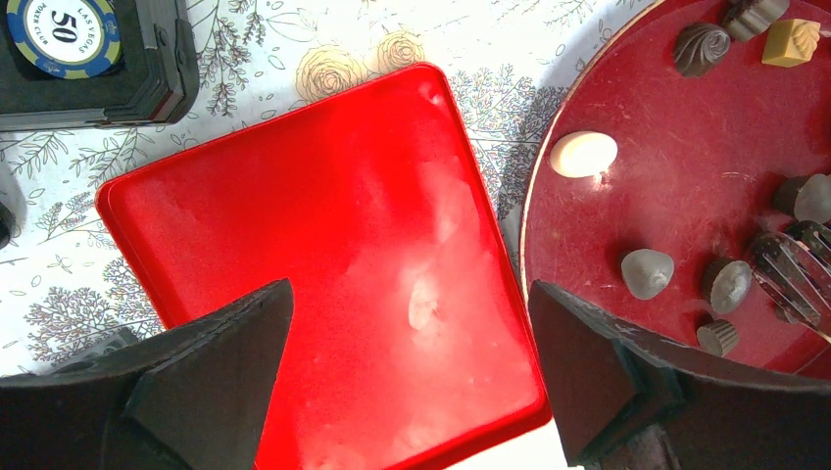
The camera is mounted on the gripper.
In standard image pixel coordinates, would the check x(the blue-edged poker chip near (65,31)) < x(the red lid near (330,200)) pass? yes
In a horizontally mirrored copy of this shot, the blue-edged poker chip near (65,31) sits on which side of the red lid, right or left? right
